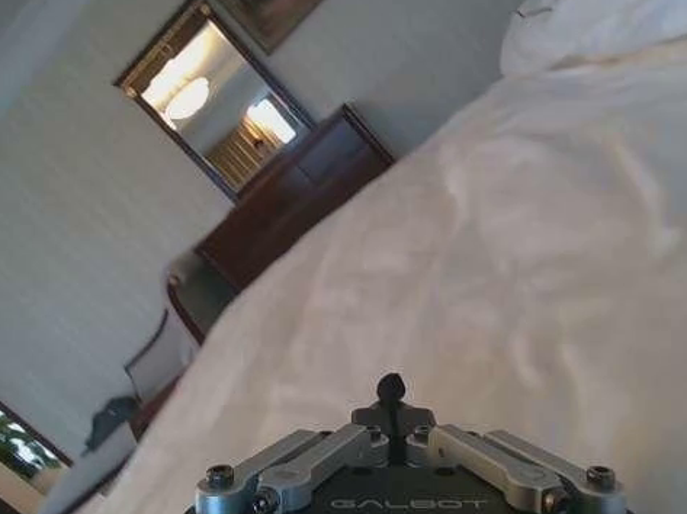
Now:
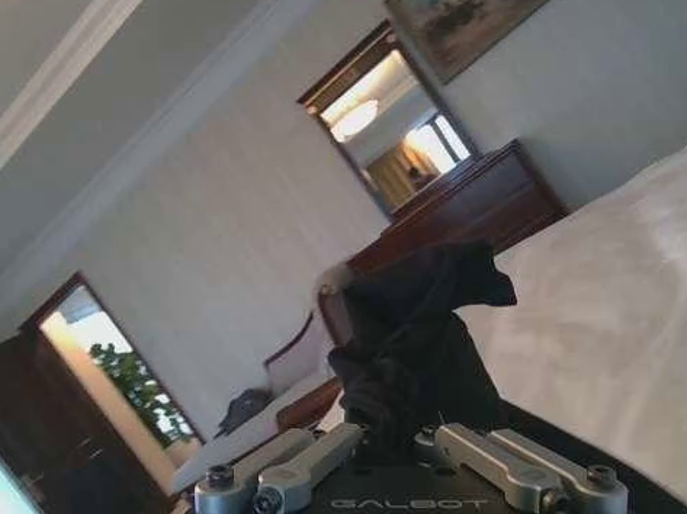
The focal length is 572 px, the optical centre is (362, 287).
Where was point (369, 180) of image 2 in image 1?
[207, 162]
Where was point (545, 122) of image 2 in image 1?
[372, 85]
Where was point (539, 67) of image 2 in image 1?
[359, 30]
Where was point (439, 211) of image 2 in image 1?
[281, 184]
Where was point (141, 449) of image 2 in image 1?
[2, 486]
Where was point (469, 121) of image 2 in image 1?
[299, 90]
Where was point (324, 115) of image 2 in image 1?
[147, 96]
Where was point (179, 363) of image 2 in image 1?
[27, 385]
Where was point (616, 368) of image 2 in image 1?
[393, 306]
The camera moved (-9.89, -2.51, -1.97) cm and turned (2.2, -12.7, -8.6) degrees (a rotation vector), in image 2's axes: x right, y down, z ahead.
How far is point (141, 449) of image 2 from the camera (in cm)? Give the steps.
Match in image 1: (2, 486)
Lens distortion: small
Without the rotation = (2, 486) rotated by (-2.2, 12.7, 8.6) degrees = (133, 446)
Shift in x = 133 − 141 = -8 px, too small to triangulate
Estimated depth ≈ 500.6 cm
